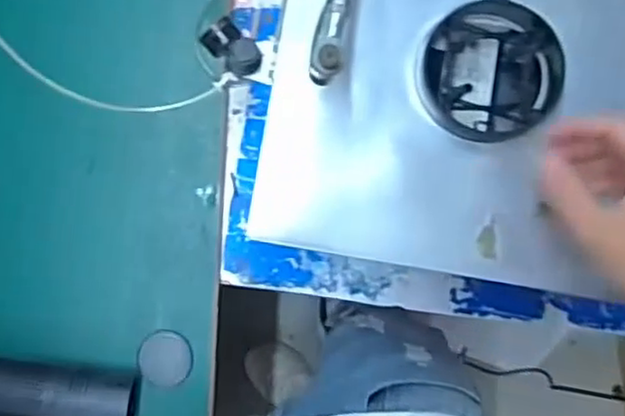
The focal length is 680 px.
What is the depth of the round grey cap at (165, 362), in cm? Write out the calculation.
Edge pixels: (165, 329), (165, 389)
Real size: about 5.7 cm
Size in the image = 389 - 329 = 60 px
Depth = focal length * real size / size in the image = 680 * 5.7 / 60 = 64.6 cm
